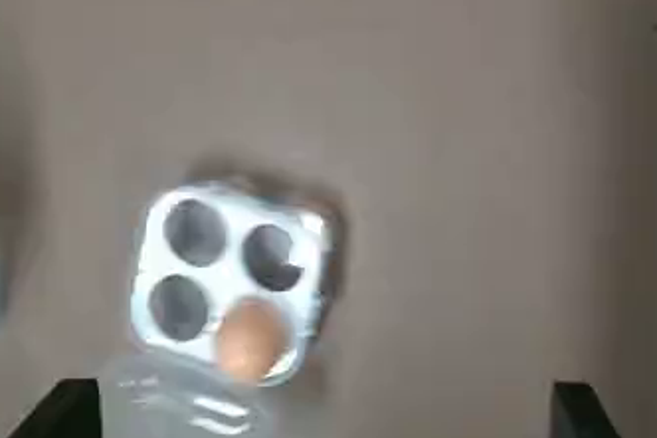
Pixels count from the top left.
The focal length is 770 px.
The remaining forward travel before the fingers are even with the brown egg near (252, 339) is 250 millimetres.
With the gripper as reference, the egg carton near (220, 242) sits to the left.
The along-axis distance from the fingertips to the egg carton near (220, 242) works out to 285 millimetres.
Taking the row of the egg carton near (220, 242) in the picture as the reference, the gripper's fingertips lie below it.
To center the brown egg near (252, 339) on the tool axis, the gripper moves 61 millimetres left and 88 millimetres down.
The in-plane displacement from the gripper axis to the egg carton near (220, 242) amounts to 84 millimetres left and 43 millimetres down.
